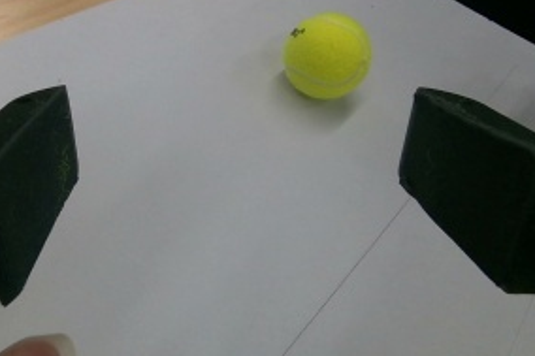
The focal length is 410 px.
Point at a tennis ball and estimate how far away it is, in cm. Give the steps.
Position in the image: (326, 57)
Opposite edges: (283, 55), (372, 55)
Size in the image = 372 - 283 = 89 px
Real size ~ 6.5 cm
Depth = focal length * real size / size in the image = 410 * 6.5 / 89 = 29.9 cm
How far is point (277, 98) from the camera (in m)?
0.331
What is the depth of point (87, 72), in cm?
31.5
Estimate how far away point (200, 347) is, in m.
0.208
